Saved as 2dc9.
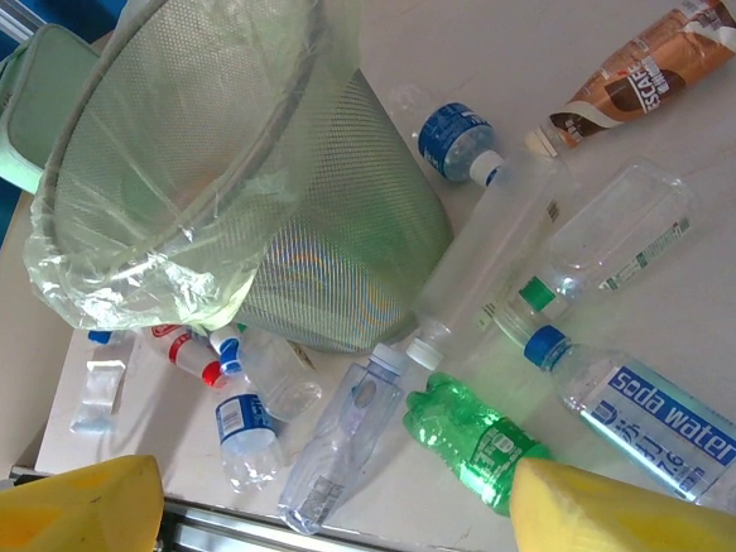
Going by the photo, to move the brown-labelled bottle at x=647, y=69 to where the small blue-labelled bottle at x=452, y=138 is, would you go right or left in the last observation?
left
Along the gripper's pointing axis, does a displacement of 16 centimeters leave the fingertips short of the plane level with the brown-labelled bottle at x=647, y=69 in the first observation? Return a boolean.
true
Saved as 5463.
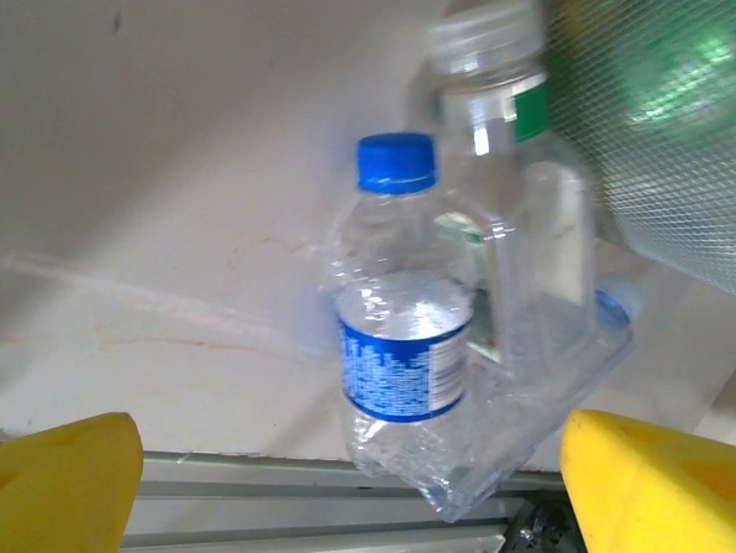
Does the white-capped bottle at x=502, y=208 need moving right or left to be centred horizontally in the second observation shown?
left
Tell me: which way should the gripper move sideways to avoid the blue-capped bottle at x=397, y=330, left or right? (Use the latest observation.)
left
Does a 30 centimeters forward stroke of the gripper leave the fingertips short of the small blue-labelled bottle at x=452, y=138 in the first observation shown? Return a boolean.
true
